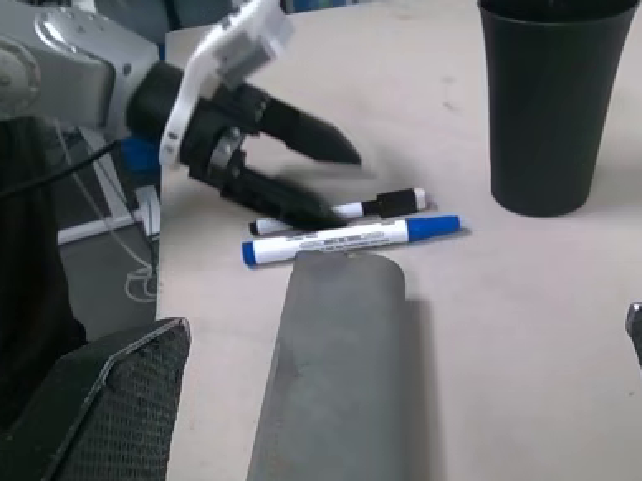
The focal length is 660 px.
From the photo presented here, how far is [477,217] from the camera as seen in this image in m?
0.390

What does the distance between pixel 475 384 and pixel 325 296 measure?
7.9 centimetres

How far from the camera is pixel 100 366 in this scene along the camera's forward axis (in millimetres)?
75

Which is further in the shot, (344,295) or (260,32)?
(260,32)

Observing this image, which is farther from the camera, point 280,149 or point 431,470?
point 280,149

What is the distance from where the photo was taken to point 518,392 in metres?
0.277

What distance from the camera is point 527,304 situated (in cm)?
32.1

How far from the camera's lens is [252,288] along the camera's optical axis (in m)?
0.367

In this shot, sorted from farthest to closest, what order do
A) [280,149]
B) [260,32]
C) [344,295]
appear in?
[280,149]
[260,32]
[344,295]

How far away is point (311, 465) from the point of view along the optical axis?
0.745ft

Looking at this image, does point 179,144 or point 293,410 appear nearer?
point 293,410

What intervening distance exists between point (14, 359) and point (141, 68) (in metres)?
0.620

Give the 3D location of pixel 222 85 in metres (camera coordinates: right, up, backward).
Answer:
(-0.057, 0.091, -0.397)

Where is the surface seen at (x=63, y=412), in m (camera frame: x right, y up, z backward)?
(-0.027, -0.018, -0.067)

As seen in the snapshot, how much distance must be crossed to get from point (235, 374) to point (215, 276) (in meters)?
0.081

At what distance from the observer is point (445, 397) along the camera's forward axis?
28.1 centimetres

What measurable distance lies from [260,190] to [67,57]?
129 millimetres

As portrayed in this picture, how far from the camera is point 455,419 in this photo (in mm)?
271

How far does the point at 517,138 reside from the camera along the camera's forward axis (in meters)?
0.361

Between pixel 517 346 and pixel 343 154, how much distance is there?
19.6 cm

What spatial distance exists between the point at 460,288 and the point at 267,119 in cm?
17.1

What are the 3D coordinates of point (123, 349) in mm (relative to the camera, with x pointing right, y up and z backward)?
(-24, -14, -81)

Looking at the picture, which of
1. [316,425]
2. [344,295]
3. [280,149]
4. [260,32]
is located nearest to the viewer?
[316,425]
